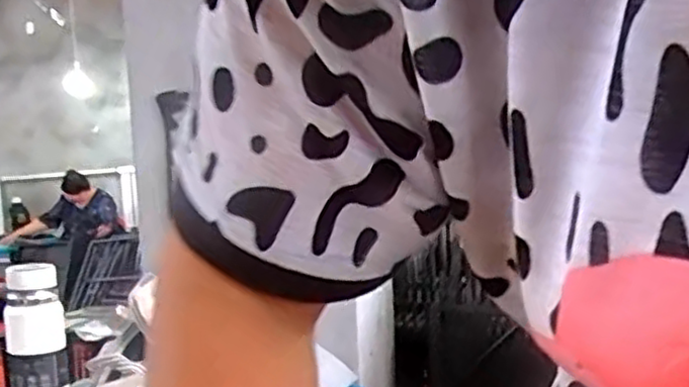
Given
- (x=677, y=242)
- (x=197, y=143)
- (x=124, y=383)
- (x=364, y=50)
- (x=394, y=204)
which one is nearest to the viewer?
(x=677, y=242)

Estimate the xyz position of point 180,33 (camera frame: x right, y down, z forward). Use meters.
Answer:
(-0.322, -0.310, 1.424)

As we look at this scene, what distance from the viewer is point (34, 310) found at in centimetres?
100.4

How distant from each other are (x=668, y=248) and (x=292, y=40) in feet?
0.406

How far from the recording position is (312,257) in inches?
10.23

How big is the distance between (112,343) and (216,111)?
1.113m

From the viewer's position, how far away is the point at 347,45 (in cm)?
22.3

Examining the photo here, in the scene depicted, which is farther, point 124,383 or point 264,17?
point 124,383

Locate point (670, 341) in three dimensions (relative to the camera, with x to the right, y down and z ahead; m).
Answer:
(0.082, 0.038, 0.186)

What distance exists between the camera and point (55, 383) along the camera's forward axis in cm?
101.1

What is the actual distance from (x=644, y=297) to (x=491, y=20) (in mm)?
85

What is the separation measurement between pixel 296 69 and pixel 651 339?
0.426ft

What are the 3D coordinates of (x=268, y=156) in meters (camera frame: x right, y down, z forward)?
(-0.026, -0.013, 0.247)

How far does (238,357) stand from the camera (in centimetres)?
27.4

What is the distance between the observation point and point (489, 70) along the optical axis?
0.214 m

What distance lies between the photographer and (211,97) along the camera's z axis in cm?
25.9

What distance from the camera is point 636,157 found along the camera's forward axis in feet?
0.592

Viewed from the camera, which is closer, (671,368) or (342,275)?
(671,368)

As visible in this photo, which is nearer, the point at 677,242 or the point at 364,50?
the point at 677,242

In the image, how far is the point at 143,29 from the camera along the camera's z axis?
1.381 meters

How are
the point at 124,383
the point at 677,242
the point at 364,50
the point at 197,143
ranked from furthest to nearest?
the point at 124,383 > the point at 197,143 > the point at 364,50 > the point at 677,242

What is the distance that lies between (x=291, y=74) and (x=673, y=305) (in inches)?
5.09
